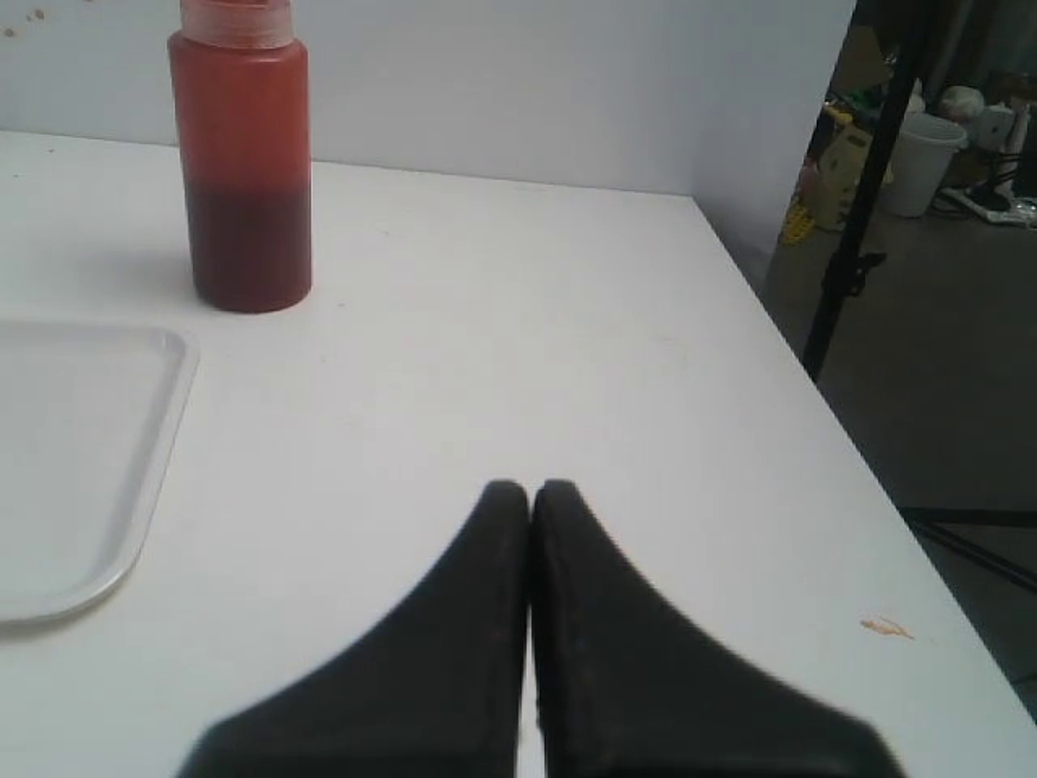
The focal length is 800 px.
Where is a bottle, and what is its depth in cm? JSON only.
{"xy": [238, 64], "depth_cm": 40.4}
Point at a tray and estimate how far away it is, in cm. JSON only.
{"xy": [91, 393], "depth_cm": 39.6}
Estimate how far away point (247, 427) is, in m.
0.39
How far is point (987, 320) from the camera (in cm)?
243.1
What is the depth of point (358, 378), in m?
0.44
